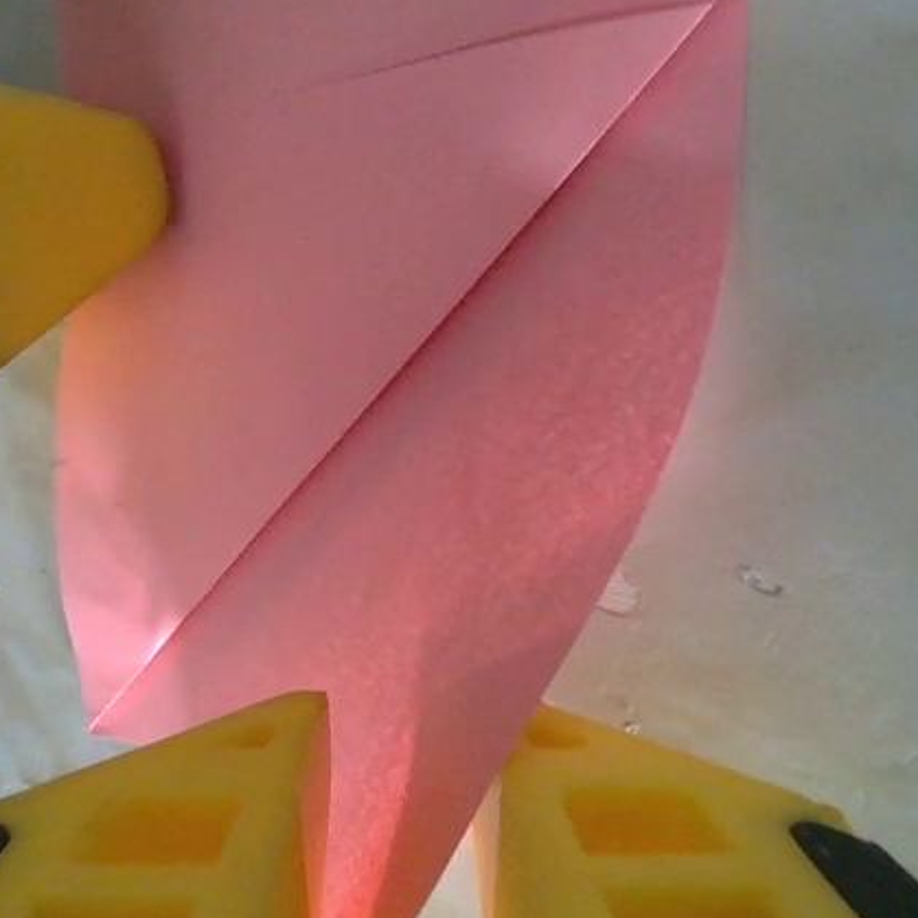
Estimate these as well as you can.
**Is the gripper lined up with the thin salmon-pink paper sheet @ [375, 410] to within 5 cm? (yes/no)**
yes

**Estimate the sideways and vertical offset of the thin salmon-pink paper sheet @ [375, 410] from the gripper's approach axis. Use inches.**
You'd move 0.1 in left and 1.0 in up.

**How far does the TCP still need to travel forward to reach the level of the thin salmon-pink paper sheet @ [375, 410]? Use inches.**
Still 1.1 in.

